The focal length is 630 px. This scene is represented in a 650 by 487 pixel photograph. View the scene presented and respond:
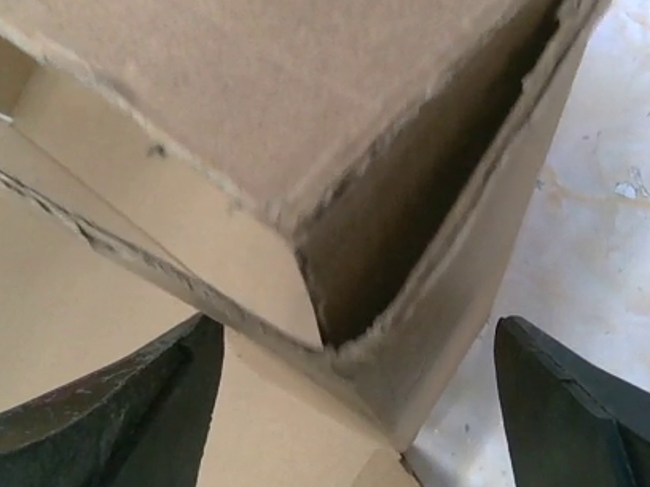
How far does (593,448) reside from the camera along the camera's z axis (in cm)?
8.5

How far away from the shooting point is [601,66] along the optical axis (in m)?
0.24

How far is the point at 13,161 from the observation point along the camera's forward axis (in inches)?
13.04

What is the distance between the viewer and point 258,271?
276 mm

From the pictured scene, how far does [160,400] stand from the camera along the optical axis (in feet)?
0.35

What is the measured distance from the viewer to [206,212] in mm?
288

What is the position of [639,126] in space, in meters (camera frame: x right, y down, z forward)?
(0.120, -0.045, 0.229)

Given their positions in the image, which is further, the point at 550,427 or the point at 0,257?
the point at 0,257

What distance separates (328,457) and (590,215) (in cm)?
14.2

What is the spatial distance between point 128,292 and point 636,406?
0.25 metres

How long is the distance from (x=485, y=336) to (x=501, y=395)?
101 millimetres

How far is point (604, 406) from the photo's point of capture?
0.09m

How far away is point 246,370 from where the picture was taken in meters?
0.27

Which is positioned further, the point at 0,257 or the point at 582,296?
the point at 0,257

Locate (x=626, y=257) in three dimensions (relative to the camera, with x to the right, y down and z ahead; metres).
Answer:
(0.113, 0.005, 0.225)

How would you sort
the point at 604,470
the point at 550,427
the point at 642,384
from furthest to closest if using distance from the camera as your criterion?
the point at 642,384 > the point at 550,427 > the point at 604,470

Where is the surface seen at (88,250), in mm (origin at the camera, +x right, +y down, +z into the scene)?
(-113, 3, 308)

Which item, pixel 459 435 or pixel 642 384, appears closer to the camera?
pixel 642 384

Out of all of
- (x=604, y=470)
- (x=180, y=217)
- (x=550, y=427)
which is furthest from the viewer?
(x=180, y=217)

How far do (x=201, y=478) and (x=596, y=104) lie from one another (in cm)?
22.6

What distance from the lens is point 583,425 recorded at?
0.294 ft

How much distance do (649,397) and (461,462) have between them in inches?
6.20

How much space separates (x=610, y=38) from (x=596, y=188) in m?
0.06
